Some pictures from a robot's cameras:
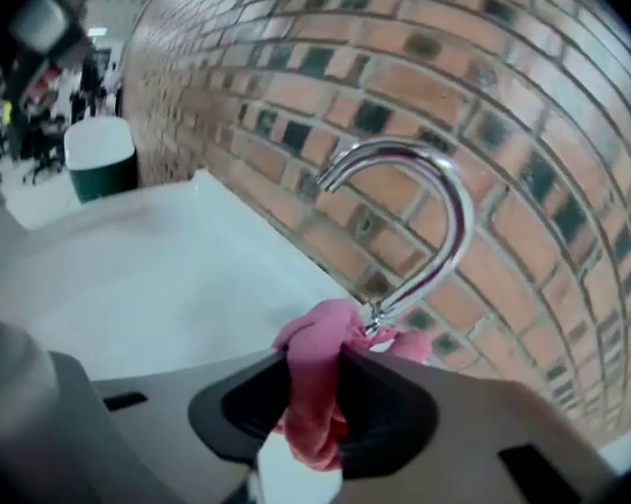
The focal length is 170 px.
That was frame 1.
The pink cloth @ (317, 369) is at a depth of 8.7 centimeters.
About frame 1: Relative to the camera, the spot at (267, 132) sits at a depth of 26.3 centimeters.
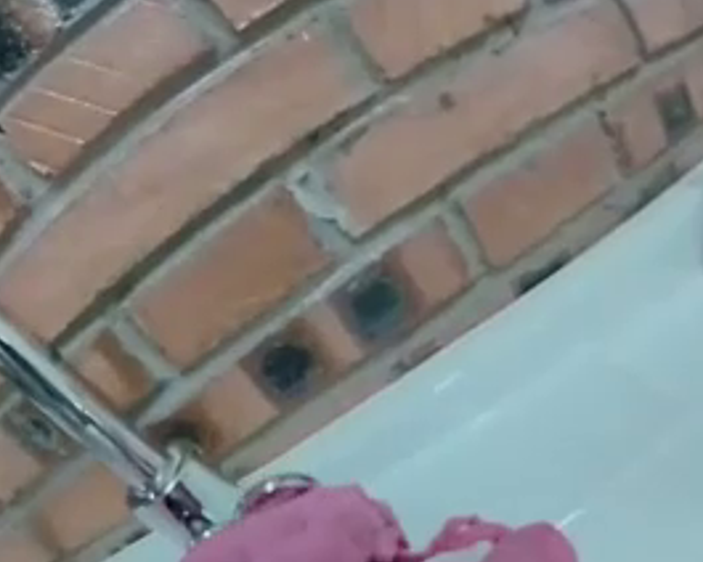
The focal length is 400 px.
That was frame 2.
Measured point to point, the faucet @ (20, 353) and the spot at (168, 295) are 8.9 centimeters apart.
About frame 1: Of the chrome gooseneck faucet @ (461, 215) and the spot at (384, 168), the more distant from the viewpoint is the spot at (384, 168).
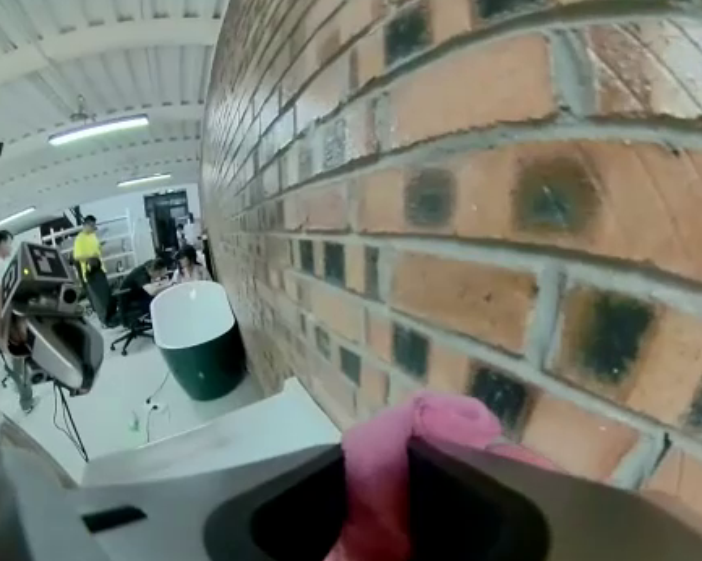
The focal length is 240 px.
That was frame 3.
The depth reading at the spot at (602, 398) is 7.2 centimeters.
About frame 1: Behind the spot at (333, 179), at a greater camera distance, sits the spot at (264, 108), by 10.6 centimeters.
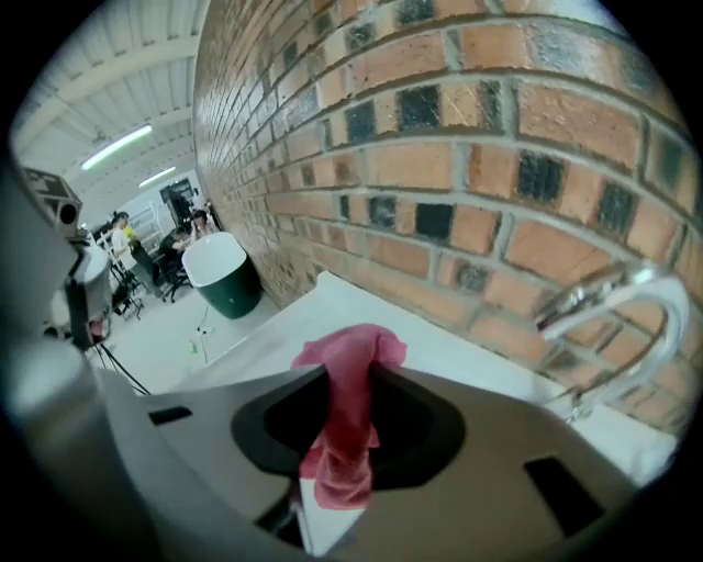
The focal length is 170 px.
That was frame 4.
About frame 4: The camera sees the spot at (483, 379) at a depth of 18.7 centimeters.
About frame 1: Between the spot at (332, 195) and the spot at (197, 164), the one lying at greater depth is the spot at (197, 164).
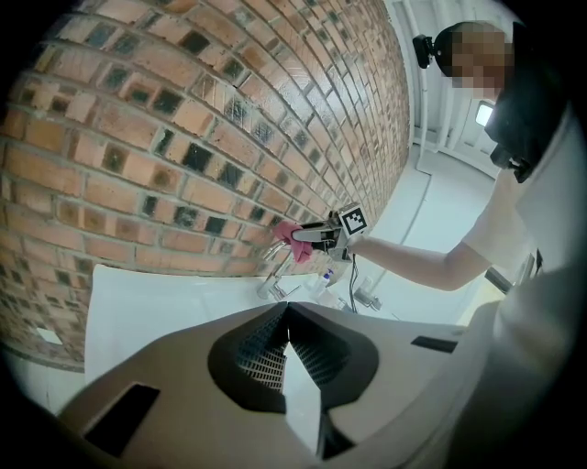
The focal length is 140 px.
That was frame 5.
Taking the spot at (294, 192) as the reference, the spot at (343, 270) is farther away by 110.1 centimeters.
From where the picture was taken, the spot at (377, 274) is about 138.9 centimeters away.
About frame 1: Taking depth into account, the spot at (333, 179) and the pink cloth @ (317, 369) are 14.0 centimeters apart.
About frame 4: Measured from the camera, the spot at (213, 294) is 122.3 centimeters away.
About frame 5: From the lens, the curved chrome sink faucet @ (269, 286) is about 47.5 centimeters away.
